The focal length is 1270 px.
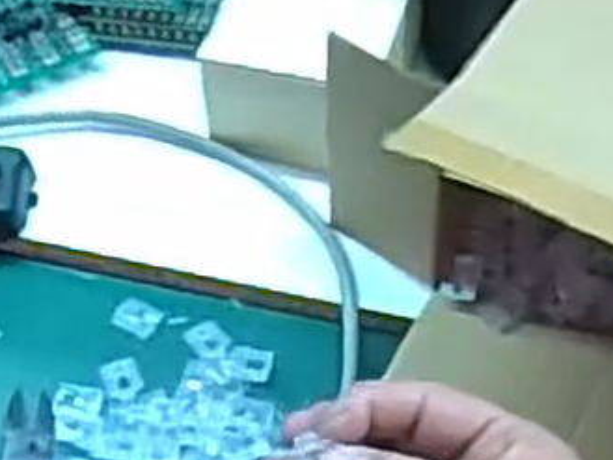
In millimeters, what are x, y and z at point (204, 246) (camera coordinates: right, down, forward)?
(-49, 8, 608)

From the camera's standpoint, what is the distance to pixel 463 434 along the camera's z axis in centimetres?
42.9

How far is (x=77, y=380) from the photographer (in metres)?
0.56

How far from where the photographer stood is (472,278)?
0.57 m

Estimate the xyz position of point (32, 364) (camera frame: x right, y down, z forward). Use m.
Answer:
(-0.123, 0.060, 0.570)

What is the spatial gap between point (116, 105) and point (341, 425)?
29.7 centimetres

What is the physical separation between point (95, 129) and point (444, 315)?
8.24 inches

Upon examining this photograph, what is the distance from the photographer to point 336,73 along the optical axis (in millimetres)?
532

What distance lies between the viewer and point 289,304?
0.58 metres

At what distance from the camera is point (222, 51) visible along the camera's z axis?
60.1 centimetres

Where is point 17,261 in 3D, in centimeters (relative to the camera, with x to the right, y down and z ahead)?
(-14.0, 1.5, 61.3)

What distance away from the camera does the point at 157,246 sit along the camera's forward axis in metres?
0.61

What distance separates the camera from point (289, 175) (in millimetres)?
630

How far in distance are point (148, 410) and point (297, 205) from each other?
4.96 inches

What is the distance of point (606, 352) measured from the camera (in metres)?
0.56

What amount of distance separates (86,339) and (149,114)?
0.455 ft
